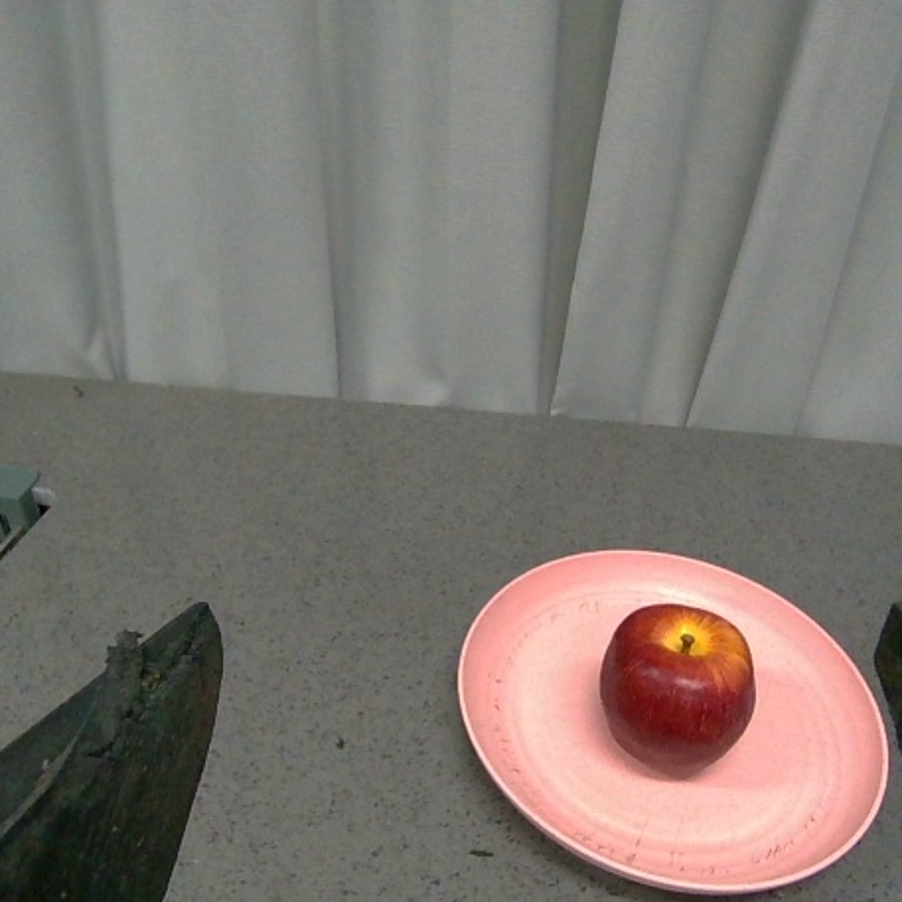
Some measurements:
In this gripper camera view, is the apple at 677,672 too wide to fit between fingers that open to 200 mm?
no

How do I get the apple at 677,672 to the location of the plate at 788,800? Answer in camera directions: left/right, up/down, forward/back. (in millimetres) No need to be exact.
63 mm right; 71 mm down; 23 mm forward

